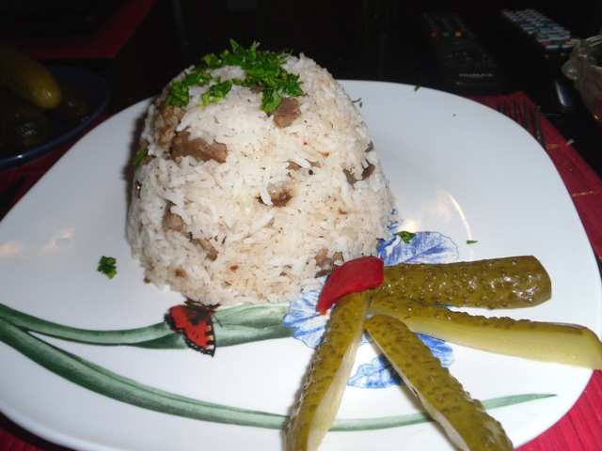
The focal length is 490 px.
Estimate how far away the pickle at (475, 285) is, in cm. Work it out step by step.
Edges: (378, 291), (551, 279)
Real size: about 7.4 cm
Size in the image = sqrt((551 - 378)^2 + (291 - 279)^2) = 173 px
Depth = focal length * real size / size in the image = 490 * 7.4 / 173 = 21.0 cm
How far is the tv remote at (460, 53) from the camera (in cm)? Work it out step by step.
Edges: (440, 12), (481, 93)
Real size: about 8.3 cm
Size in the image = sqrt((481 - 440)^2 + (93 - 12)^2) = 91 px
Depth = focal length * real size / size in the image = 490 * 8.3 / 91 = 44.7 cm
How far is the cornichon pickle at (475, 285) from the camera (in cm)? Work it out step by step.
Edges: (378, 291), (551, 279)
Real size: about 7.4 cm
Size in the image = sqrt((551 - 378)^2 + (291 - 279)^2) = 173 px
Depth = focal length * real size / size in the image = 490 * 7.4 / 173 = 21.0 cm
